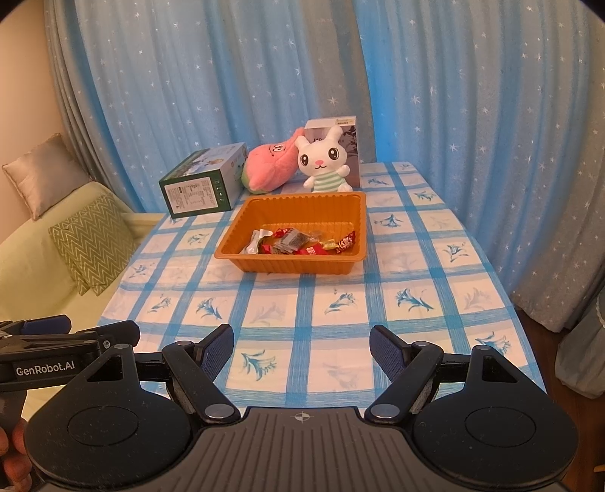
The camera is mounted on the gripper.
camera range to pixel column 403, row 55 (centimetres): 66.4
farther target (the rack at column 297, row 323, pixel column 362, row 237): Not found.
orange plastic tray visible: Yes.
the pink plush at column 270, row 167 depth from viewpoint (centimetres): 75.3
pixel column 488, row 370 / pixel column 370, row 207 distance (centimetres): 63.3
the green box at column 200, row 184 depth (from camera) (centimetres): 72.6
estimated depth of the white rabbit plush at column 325, row 163 (centimetres): 65.4
